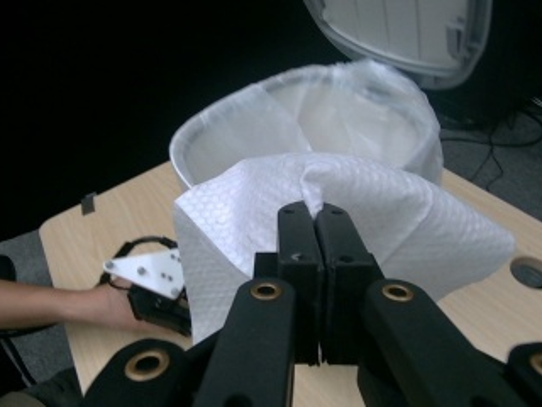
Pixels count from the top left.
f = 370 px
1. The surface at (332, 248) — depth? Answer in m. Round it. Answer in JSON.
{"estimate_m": 0.08}
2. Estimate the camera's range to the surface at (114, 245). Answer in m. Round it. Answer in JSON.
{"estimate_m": 0.58}
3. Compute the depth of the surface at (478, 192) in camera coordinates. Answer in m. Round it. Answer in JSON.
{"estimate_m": 0.56}
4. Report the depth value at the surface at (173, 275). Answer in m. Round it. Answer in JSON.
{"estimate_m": 0.35}
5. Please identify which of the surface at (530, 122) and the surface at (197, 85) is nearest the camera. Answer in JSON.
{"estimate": "surface at (197, 85)"}
